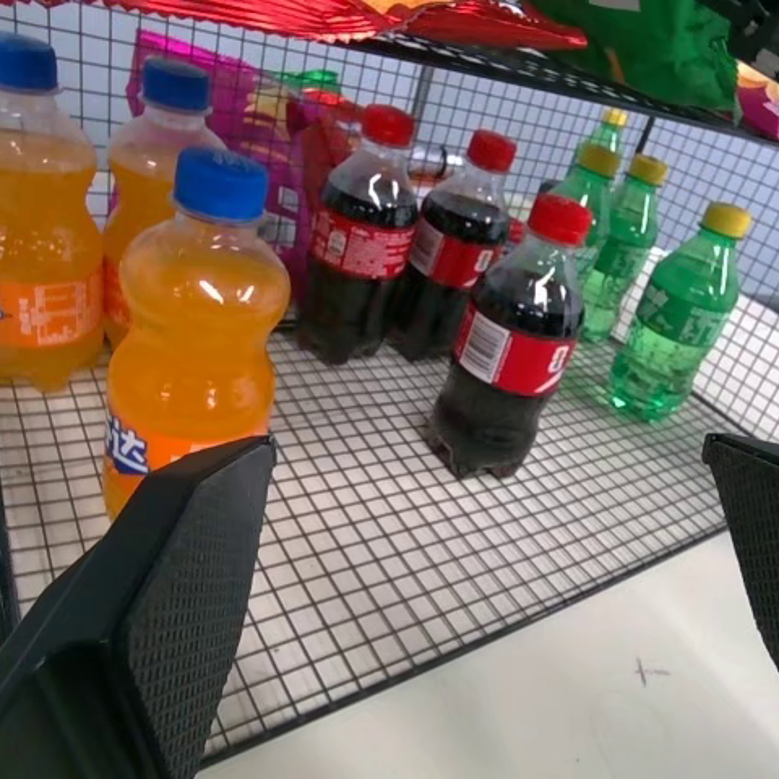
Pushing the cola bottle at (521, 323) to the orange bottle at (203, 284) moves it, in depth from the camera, closer
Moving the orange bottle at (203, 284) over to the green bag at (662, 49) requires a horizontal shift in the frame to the right.
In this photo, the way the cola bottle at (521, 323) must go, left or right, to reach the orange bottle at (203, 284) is left.
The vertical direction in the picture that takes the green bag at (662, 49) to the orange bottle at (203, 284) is down.
